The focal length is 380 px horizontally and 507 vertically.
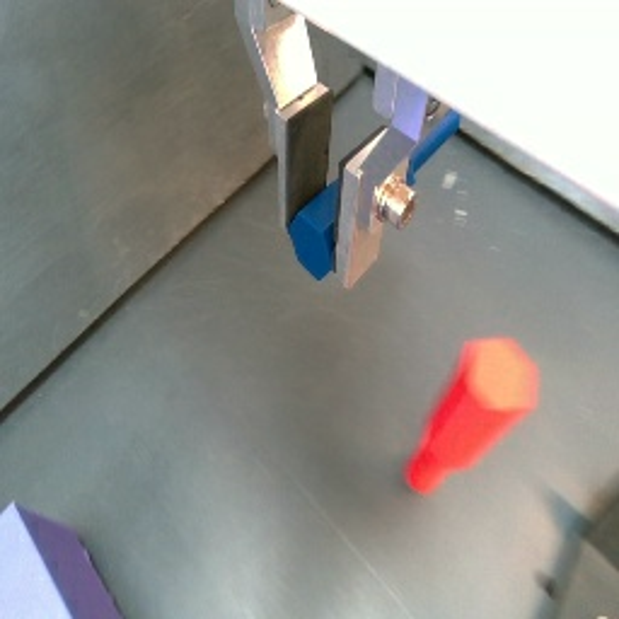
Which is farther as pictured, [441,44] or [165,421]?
[165,421]

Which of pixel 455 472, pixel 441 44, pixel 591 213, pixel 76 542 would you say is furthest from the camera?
pixel 591 213

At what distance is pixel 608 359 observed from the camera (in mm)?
245

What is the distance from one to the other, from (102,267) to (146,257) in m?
0.027

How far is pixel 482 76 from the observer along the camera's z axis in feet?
0.206

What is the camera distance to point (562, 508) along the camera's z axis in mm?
207

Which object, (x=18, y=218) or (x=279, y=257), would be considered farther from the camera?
(x=279, y=257)

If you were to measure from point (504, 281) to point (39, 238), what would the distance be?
30.5 cm

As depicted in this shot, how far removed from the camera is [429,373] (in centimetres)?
24.0

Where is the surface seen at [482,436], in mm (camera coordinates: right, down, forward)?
(67, 35, 140)

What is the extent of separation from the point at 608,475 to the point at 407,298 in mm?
137

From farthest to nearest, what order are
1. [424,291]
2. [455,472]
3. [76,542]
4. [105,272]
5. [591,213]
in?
1. [591,213]
2. [424,291]
3. [105,272]
4. [455,472]
5. [76,542]

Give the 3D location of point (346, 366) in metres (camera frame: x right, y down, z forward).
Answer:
(0.029, 0.026, 0.241)

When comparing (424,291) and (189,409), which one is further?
(424,291)

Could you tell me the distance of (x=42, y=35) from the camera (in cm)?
21.7

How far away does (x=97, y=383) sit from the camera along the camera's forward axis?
23.5cm

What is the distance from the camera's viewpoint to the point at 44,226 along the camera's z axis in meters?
0.224

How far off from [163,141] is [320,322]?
0.143 m

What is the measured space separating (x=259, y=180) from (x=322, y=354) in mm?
129

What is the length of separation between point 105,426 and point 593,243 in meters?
0.357

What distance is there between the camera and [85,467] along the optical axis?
0.214 metres

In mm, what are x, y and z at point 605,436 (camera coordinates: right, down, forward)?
(182, 56, 225)

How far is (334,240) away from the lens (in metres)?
0.153
